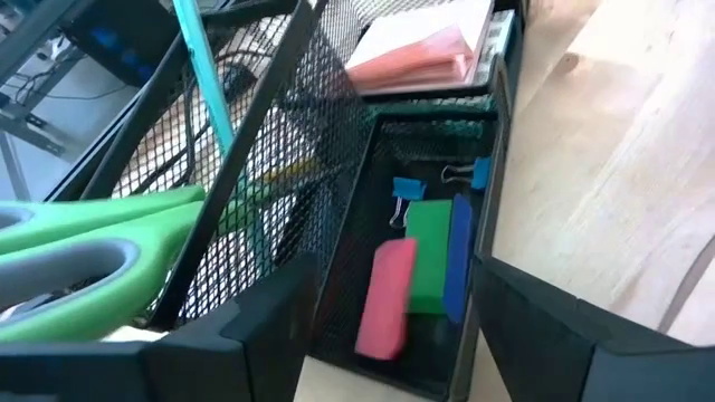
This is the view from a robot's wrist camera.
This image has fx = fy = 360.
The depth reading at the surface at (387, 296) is 14.7 centimeters.
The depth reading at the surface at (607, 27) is 17.9 centimeters.
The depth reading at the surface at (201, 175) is 25.6 centimeters.
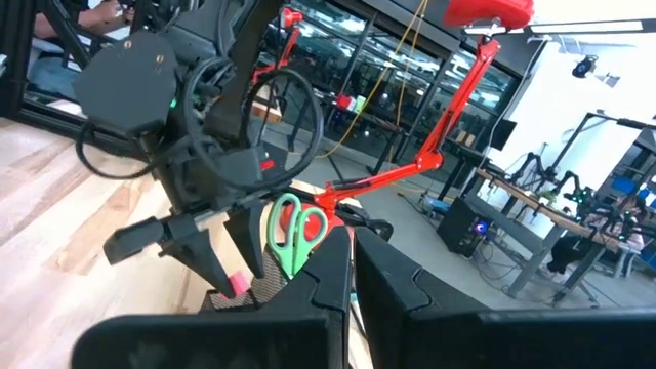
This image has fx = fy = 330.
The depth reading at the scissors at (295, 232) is 38.1 centimeters.
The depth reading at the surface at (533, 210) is 336.0 centimeters.
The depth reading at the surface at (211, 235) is 51.0 centimeters.
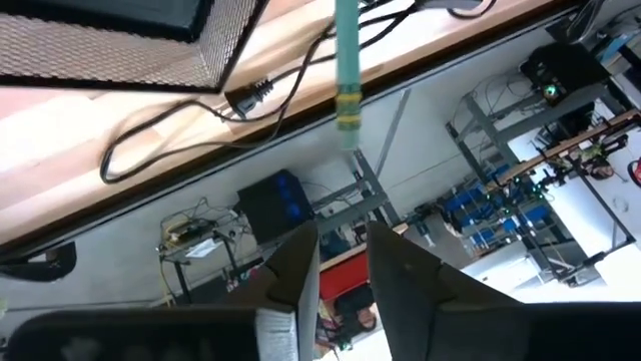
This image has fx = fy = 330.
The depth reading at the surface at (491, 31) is 37.0 centimeters.
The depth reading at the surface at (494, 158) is 367.0 centimeters.
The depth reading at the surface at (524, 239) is 386.8 centimeters.
